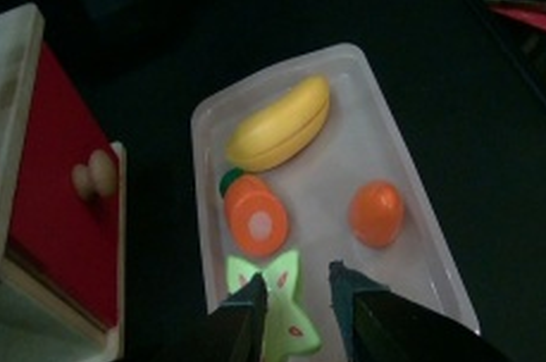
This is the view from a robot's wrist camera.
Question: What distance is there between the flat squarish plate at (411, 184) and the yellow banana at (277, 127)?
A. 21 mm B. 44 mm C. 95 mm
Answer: C

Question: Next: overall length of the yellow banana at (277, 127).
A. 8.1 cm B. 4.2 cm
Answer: A

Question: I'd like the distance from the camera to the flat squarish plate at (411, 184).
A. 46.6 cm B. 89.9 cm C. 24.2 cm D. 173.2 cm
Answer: C

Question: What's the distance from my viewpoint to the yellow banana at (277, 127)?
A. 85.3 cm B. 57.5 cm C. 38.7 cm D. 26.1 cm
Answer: D

